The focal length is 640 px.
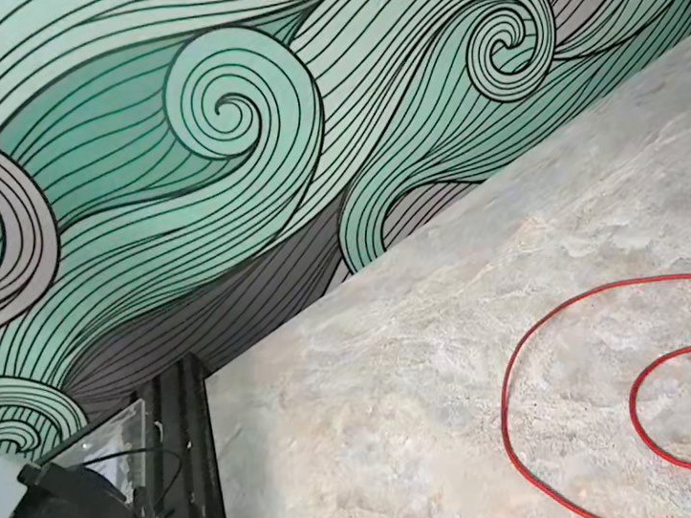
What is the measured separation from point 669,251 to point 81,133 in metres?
0.537

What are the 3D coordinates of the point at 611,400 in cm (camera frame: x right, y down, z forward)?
(18.7, 9.3, 42.1)

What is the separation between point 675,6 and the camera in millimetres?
742

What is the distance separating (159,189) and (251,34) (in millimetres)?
170

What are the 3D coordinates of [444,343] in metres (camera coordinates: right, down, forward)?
(0.090, 0.070, 0.558)

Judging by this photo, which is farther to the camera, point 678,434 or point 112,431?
point 112,431

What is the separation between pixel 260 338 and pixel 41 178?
0.262 metres

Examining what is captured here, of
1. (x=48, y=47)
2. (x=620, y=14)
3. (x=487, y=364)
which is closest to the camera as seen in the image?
(x=487, y=364)

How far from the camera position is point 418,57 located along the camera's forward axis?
707 millimetres

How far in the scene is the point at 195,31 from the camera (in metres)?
0.656

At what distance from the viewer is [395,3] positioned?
2.232 ft

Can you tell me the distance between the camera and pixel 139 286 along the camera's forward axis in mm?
739

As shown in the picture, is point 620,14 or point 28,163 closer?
point 28,163

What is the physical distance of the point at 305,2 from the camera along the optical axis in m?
0.665

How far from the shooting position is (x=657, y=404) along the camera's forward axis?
0.397 metres

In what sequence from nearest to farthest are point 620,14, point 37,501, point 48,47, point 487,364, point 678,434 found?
point 678,434 → point 37,501 → point 487,364 → point 48,47 → point 620,14

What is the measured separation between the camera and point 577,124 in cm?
69.6

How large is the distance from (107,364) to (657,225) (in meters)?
0.589

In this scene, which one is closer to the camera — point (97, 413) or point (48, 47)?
point (48, 47)

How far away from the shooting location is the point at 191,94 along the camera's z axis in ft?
2.222

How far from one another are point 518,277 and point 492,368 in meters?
0.098

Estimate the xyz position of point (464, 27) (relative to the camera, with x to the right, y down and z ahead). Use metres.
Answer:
(0.133, -0.232, 0.704)

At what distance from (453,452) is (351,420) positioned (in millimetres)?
115
